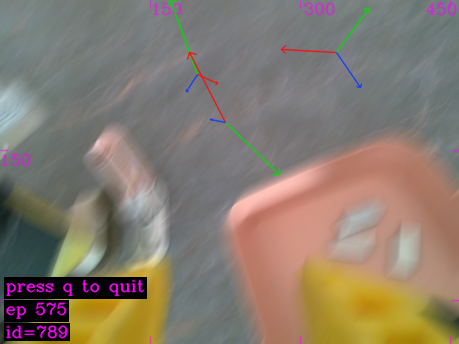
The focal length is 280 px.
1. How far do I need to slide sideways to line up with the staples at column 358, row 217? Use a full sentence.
The lateral offset of the staples at column 358, row 217 from the gripper fingertips is 88 millimeters to the right.
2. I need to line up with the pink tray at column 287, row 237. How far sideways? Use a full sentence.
The sideways correction needed to align the end effector with the pink tray at column 287, row 237 is 40 millimeters to the right.
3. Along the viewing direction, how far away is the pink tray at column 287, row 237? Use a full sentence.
The pink tray at column 287, row 237 is at a depth of 208 millimeters.
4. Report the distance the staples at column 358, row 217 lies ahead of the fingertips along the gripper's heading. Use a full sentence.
For the fingertips to be even with the staples at column 358, row 217, the arm must advance 91 millimeters.
